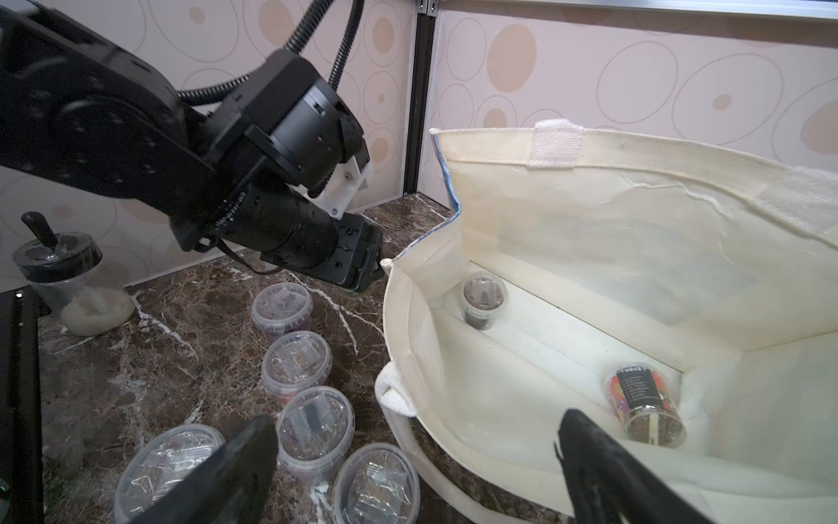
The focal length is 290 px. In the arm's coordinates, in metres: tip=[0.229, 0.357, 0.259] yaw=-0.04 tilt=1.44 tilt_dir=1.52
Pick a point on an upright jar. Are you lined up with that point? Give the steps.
Upright jar: pixel (482, 299)
Going straight down, the gripper lands: below the image
Gap right in the image ≈ 0.109 m
Gap up in the image ≈ 0.270 m
Image right, in the arm's axes = (cos(yaw), sin(yaw)) = (cos(-0.04), sin(-0.04)) = (0.999, -0.040)
Image up, in the arm's axes = (-sin(yaw), cos(yaw)) = (0.040, 0.999)
Move = gap right × image right + gap up × image up = 0.109 × (0.999, -0.040) + 0.270 × (0.040, 0.999) = (0.120, 0.265) m
Target = tip + move = (0.229, 0.357) + (0.120, 0.265) = (0.349, 0.622) m
Length of the move = √(0.120² + 0.265²) = 0.291 m
Lined up (within 0.02 m)? 0.291 ≥ 0.02, so no
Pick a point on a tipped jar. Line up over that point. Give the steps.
Tipped jar: pixel (646, 403)
Going straight down, the gripper lands: below the image
Gap right in the image ≈ 0.271 m
Gap up in the image ≈ 0.137 m
Image right, in the arm's axes = (cos(yaw), sin(yaw)) = (cos(-0.04), sin(-0.04)) = (0.999, -0.040)
Image up, in the arm's axes = (-sin(yaw), cos(yaw)) = (0.040, 0.999)
Move = gap right × image right + gap up × image up = 0.271 × (0.999, -0.040) + 0.137 × (0.040, 0.999) = (0.276, 0.126) m
Target = tip + move = (0.229, 0.357) + (0.276, 0.126) = (0.505, 0.483) m
Length of the move = √(0.276² + 0.126²) = 0.303 m
Lined up before moving (within 0.02 m)? 0.303 ≥ 0.02, so no
